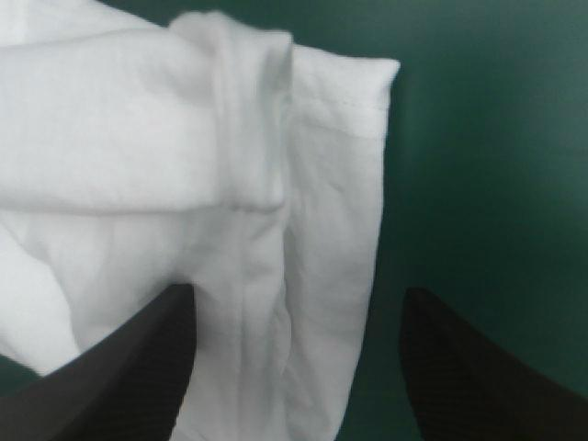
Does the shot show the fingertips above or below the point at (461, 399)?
The fingertips appear above the point at (461, 399) in the shot.

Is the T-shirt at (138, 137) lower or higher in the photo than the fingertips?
In the photo, the T-shirt at (138, 137) appears higher than the fingertips.

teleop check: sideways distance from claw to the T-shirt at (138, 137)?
For the T-shirt at (138, 137): 36 mm left.

